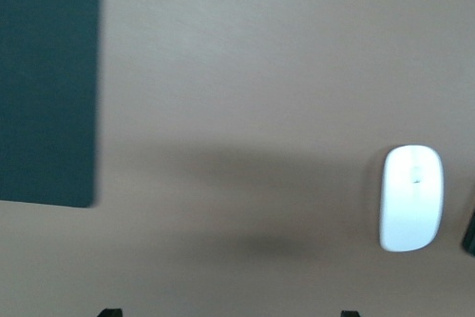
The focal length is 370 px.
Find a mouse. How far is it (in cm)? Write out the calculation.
Pixel: (411, 182)
Opposite edges: (381, 198), (443, 198)
Span in pixels = 443 − 381 = 62 px
Physical span ≈ 6.1 cm
Depth = focal length × physical span / span in pixels = 370 × 6.1 / 62 = 36.4 cm
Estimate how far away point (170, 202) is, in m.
0.365
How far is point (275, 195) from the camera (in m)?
0.372
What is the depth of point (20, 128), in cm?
33.4
